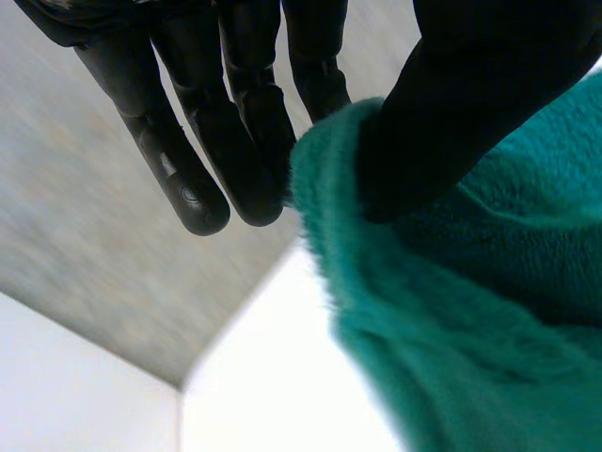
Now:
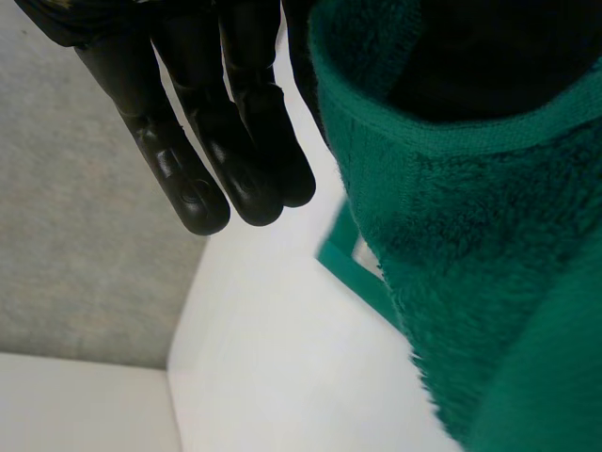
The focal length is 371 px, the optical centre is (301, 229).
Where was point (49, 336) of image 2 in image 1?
[106, 330]
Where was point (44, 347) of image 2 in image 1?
[99, 337]
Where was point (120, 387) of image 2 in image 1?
[145, 393]
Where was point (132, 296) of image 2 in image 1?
[179, 320]
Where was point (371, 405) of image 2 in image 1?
out of view
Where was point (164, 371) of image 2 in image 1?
[178, 391]
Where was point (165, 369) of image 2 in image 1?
[179, 390]
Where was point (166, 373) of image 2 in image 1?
[179, 394]
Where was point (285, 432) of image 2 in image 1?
out of view
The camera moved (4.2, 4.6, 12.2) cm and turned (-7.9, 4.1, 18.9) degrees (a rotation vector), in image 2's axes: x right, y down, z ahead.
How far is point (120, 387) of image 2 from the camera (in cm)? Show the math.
In image 1: (145, 393)
Lens distortion: small
Corrected for the turn = (145, 393) rotated by (7.9, -4.1, -18.9) degrees = (176, 383)
Disparity in x = 176 − 120 = 56 px
Pixels from centre = 176 − 301 = -125 px
Depth = (focal length × move right − pixels from centre × move ahead) ÷ disparity = (371 × 4.2 − (-125) × 12.2) ÷ 56 = (1558.2 − (-1525)) ÷ 56 = 3083.2 ÷ 56 = 55.1 cm
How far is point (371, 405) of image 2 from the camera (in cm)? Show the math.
In image 1: out of view, so can't triangulate
Depth by eye ≈ 23.8 cm
